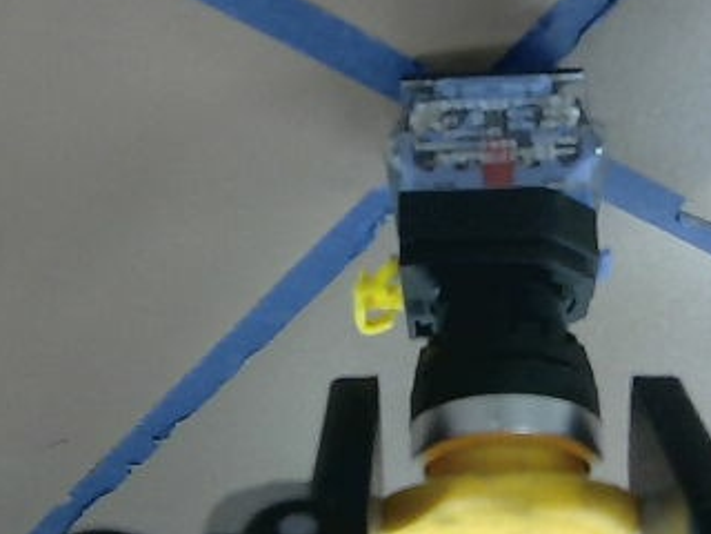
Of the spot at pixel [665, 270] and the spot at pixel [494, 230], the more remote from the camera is the spot at pixel [665, 270].
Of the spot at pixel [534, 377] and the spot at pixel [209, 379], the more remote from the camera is the spot at pixel [209, 379].
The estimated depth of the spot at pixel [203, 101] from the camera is 202 mm.
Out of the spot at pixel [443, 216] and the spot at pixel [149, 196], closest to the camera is the spot at pixel [443, 216].
